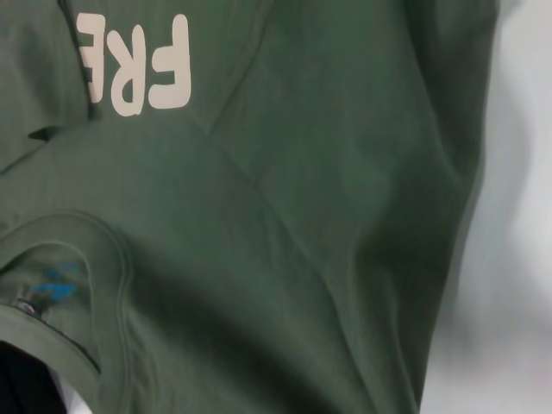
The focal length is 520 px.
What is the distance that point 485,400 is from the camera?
25.6cm

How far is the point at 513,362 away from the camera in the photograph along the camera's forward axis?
0.813 ft

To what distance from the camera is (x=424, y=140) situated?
0.735ft

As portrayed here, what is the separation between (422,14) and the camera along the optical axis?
0.705ft

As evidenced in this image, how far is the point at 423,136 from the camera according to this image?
22.4 cm

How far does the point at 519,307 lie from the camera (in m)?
0.244
